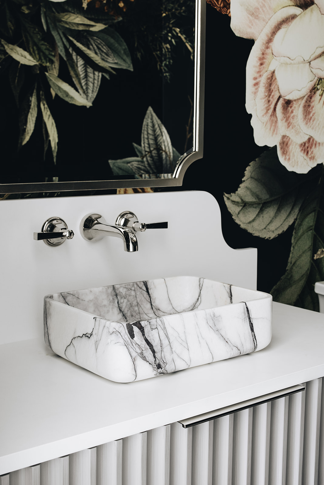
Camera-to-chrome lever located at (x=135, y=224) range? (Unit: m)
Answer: 1.52 meters, roughly.
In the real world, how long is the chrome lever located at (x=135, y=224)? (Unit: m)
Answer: Best guess, 0.10 meters.
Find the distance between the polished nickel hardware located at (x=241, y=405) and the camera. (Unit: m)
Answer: Estimated at 1.26 meters.
